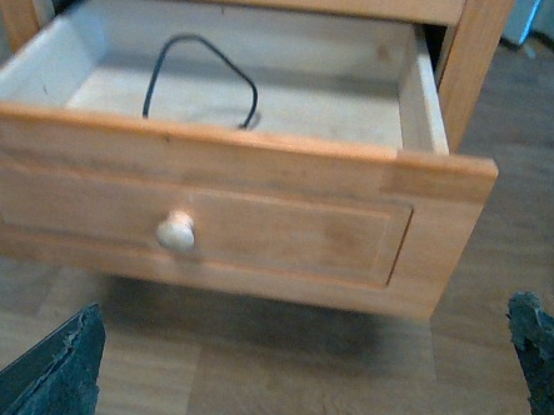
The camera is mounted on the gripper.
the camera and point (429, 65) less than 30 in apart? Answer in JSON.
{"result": true}
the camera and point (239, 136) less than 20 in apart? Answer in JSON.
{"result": true}
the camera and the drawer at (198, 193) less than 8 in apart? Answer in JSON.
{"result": false}
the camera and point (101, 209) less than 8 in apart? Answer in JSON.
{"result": false}
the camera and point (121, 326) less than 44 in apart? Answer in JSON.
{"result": true}
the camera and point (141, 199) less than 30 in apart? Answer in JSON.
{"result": true}
